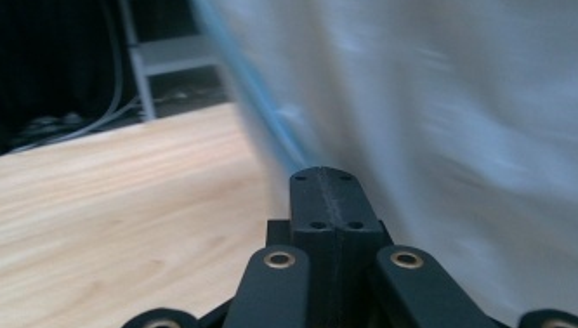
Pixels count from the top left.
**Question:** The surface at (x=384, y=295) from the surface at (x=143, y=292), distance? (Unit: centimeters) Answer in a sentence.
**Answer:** distance from the surface at (x=384, y=295) to the surface at (x=143, y=292) is roughly 22.1 centimeters

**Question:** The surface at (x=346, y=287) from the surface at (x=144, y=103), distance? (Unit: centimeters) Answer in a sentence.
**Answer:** distance from the surface at (x=346, y=287) to the surface at (x=144, y=103) is roughly 179.5 centimeters

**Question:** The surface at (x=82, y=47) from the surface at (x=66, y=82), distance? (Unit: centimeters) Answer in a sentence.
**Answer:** distance from the surface at (x=82, y=47) to the surface at (x=66, y=82) is roughly 18.6 centimeters

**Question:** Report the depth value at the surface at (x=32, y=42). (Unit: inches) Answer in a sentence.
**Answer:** From the viewpoint of this photo, the surface at (x=32, y=42) is 64.5 inches away.

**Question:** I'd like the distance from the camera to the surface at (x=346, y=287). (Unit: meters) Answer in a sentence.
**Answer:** From the viewpoint of this photo, the surface at (x=346, y=287) is 0.084 meters away.

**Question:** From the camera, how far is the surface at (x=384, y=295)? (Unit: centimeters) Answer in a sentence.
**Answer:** Seen from the camera, the surface at (x=384, y=295) lies at a depth of 6.8 centimeters.

